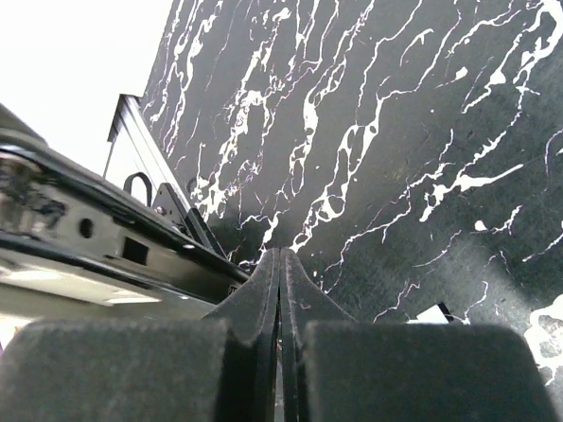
* **distance camera to pixel [79, 96]:** 57.4 centimeters
* **distance pixel [334, 115] to pixel [391, 114]:** 5.0 centimeters
* **pixel [391, 114] observed depth:** 25.2 centimeters
* **range offset pixel [195, 119] behind pixel [334, 115]:** 15.6 centimeters
* **pixel [261, 153] farther than pixel [431, 96] by:** 12.2 centimeters
* **lens-to-pixel [199, 2] distance:** 44.0 centimeters
